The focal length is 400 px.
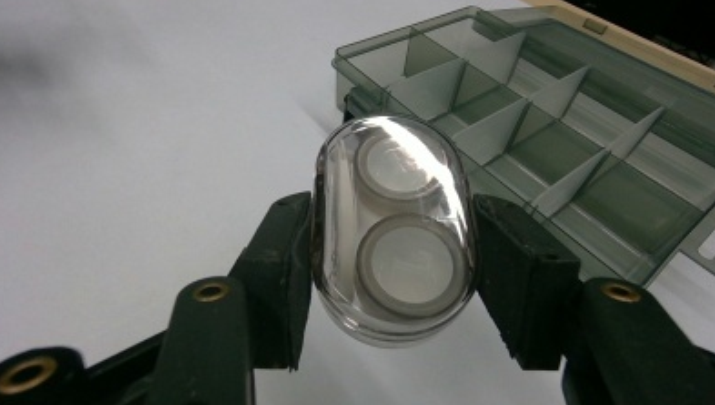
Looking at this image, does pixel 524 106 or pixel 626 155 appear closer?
pixel 524 106

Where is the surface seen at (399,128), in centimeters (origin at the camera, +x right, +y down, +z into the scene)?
(1.0, -1.7, 9.2)

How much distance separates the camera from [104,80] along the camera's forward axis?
269 millimetres

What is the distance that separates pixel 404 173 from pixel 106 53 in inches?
11.87

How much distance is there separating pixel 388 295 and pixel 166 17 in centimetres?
35.1

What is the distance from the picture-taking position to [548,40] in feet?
1.083

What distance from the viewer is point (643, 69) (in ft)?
1.043

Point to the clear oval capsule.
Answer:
(393, 229)

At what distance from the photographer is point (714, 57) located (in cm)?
147.1

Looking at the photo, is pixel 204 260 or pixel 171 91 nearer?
pixel 204 260

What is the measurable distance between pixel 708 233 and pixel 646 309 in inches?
6.15

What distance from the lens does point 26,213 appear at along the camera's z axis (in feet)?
0.644

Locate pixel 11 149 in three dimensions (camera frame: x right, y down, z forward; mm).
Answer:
(-196, -30, 223)

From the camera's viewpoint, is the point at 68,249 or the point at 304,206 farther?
the point at 68,249

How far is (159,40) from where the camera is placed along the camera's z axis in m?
0.307

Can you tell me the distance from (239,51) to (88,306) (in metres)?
0.212

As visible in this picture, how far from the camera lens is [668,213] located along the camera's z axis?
7.25 inches

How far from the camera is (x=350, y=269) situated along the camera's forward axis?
78 millimetres
